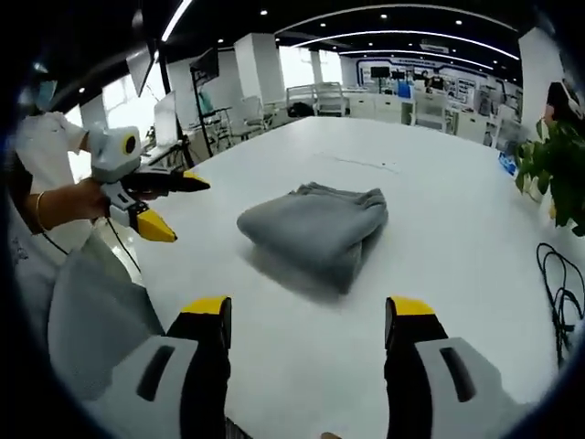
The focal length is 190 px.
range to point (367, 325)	18.5 cm
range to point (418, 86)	226.3 cm
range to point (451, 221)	28.3 cm
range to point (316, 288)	23.5 cm
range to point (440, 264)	22.4 cm
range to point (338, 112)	266.5 cm
